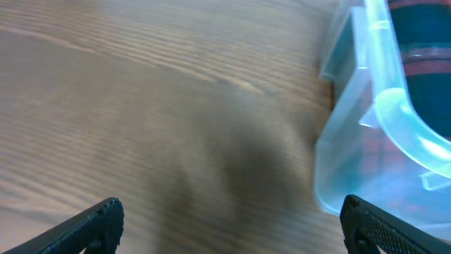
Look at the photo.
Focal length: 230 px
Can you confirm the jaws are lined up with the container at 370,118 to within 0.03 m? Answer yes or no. No
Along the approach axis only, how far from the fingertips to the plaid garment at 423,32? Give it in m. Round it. Approx. 0.13 m
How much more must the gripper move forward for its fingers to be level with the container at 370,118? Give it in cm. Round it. Approx. 3 cm
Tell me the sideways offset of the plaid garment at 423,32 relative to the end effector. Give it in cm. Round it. Right by 16 cm
